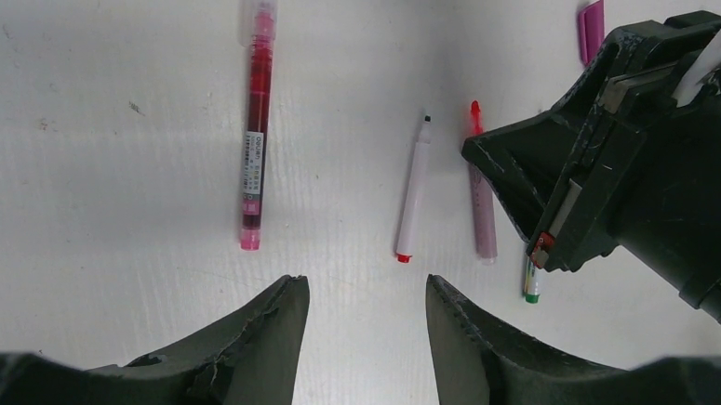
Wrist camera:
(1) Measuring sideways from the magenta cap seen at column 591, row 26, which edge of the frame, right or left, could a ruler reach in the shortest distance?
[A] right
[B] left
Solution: [A]
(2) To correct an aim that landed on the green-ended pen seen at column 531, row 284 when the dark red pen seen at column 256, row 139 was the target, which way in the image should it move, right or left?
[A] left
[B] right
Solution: [A]
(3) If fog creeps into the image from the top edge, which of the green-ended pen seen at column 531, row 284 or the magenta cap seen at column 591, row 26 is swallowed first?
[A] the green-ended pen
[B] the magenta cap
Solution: [B]
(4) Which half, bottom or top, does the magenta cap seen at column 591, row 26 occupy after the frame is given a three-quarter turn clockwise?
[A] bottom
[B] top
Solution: [B]
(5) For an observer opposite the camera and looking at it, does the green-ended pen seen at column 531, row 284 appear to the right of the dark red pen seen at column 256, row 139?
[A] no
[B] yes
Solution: [A]
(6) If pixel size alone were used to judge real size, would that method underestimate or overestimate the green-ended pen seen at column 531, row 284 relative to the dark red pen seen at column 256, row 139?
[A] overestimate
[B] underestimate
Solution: [B]
